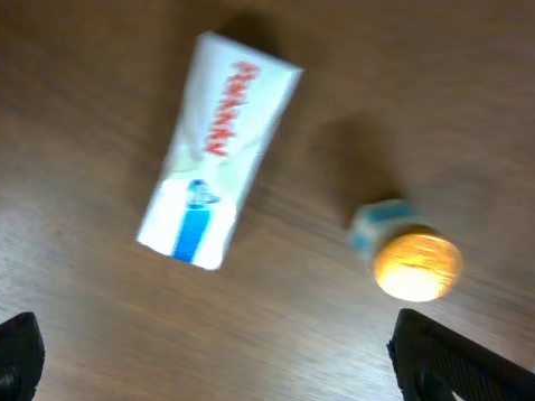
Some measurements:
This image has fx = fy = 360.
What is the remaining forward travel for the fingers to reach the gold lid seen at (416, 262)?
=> Around 8.1 cm
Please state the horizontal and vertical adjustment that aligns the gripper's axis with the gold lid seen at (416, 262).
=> Right 10.0 cm; down 3.6 cm
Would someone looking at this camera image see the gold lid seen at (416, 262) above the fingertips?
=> Yes
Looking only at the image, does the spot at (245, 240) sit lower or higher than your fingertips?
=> Higher
